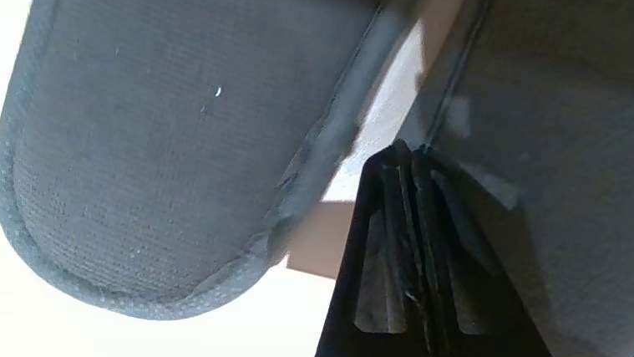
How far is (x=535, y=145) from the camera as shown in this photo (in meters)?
0.137

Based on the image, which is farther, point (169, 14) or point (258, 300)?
point (258, 300)

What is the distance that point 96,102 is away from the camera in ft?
0.432

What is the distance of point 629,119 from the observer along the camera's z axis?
13.3 cm

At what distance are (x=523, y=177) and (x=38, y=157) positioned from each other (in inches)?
4.75

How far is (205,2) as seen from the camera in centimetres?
12.8

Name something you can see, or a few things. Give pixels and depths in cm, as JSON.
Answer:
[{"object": "slippers", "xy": [159, 135], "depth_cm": 13.4}]

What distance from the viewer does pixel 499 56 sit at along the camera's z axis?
132 millimetres

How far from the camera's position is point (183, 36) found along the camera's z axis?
0.129m

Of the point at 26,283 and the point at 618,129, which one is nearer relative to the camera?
the point at 618,129

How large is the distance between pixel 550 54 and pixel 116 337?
204 millimetres

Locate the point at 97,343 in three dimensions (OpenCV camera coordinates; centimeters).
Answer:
(-9.3, 7.0, 23.7)

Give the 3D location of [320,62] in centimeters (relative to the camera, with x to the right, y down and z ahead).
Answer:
(0.1, -2.9, 13.4)

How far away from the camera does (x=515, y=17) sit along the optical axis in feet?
0.424

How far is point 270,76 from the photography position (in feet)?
0.437

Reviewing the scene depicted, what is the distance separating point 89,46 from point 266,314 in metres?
0.139
